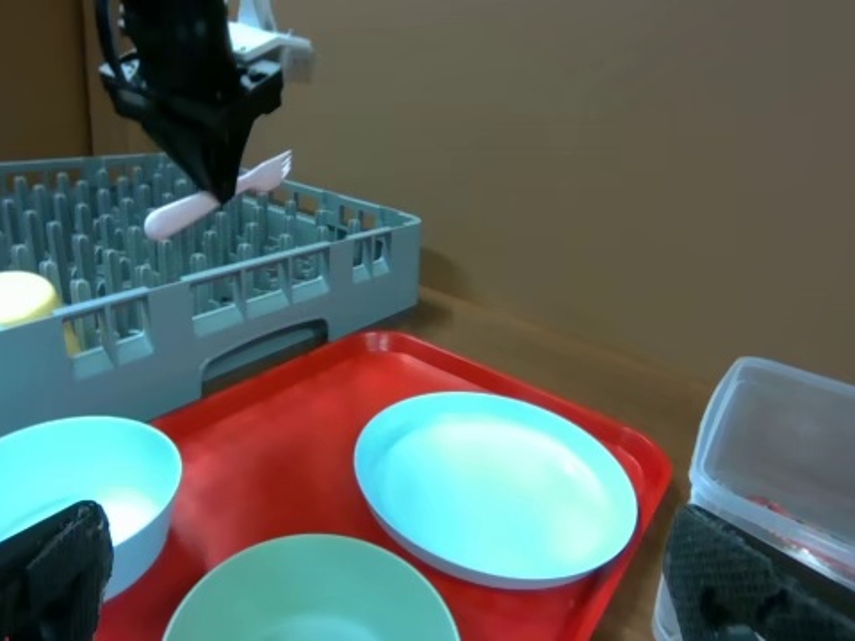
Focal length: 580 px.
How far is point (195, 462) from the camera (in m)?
0.390
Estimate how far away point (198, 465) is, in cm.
38.7
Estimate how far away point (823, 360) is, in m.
0.509
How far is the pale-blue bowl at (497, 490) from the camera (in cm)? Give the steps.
True span ≈ 17.9 cm
Edges: (355, 456), (635, 526)
Apparent span = sqrt((635 - 355)^2 + (526 - 456)^2) = 289 px
Distance = focal length * true span / apparent span = 580 * 17.9 / 289 = 35.9 cm
